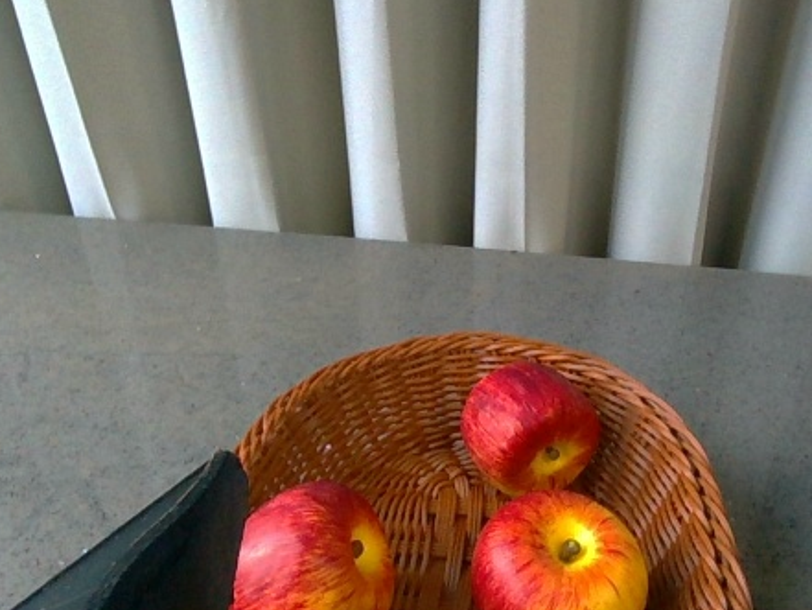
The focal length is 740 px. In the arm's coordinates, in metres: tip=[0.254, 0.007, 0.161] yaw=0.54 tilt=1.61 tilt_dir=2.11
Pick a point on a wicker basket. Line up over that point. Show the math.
Wicker basket: pixel (371, 422)
Where the gripper would land: below the picture
Gap right in the picture ≈ -0.059 m
Gap up in the picture ≈ 0.273 m
Picture right, in the arm's axes = (cos(yaw), sin(yaw)) = (cos(0.54), sin(0.54)) = (0.858, 0.514)
Picture up, in the arm's axes = (-sin(yaw), cos(yaw)) = (-0.514, 0.858)
Move = gap right · picture right + gap up · picture up = -0.059 · (0.858, 0.514) + 0.273 · (-0.514, 0.858) = (-0.191, 0.204) m
Target = tip + move = (0.254, 0.007) + (-0.191, 0.204) = (0.063, 0.211) m
Length of the move = √((-0.191)² + 0.204²) = 0.279 m
Lined up already (within 0.02 m)? 0.279 ≥ 0.02, so no
